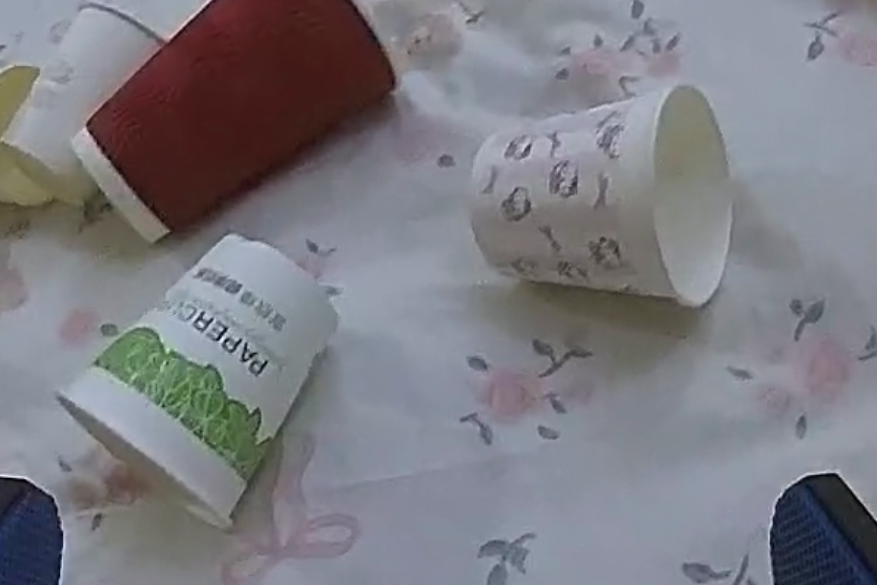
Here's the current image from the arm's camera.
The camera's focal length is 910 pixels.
Input: If paint floods the photo upward from the bottom, does the small patterned paper cup @ <600, 197> stay clear of it longer than the green-and-white paper cup @ <203, 381>?
1) no
2) yes
Output: 2
Input: If the robot collected items in top-down order as shown in the photo, which of the maroon ribbed paper cup @ <240, 109> or the small patterned paper cup @ <600, 197> would be collected earlier?
1) the maroon ribbed paper cup
2) the small patterned paper cup
Output: 1
Input: A speaker who always confuses left and right asks for 'the right one' of the maroon ribbed paper cup @ <240, 109> and the small patterned paper cup @ <600, 197> in this picture. Which do they actually want, the small patterned paper cup @ <600, 197> or the maroon ribbed paper cup @ <240, 109>?
1) the small patterned paper cup
2) the maroon ribbed paper cup
Output: 2
Input: Claim one: the green-and-white paper cup @ <203, 381> sits left of the small patterned paper cup @ <600, 197>. Claim two: the green-and-white paper cup @ <203, 381> sits right of the small patterned paper cup @ <600, 197>. Which claim is true, the second claim or the first claim?
1) the first claim
2) the second claim
Output: 1
